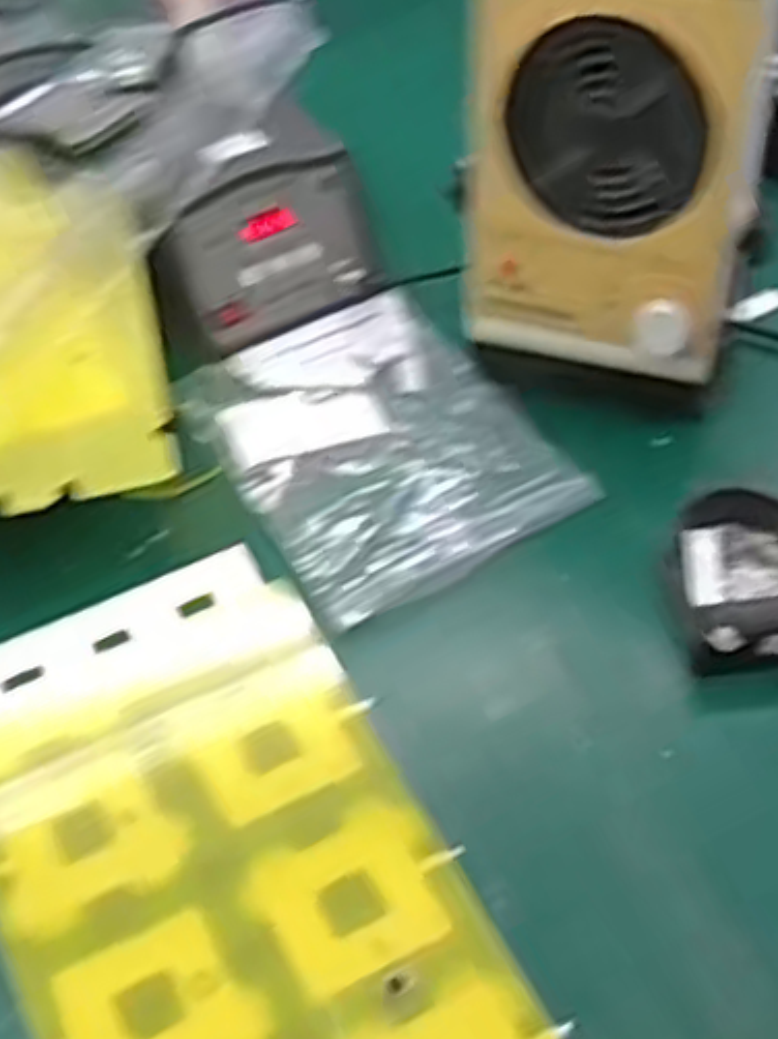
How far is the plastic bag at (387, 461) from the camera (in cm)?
73.6
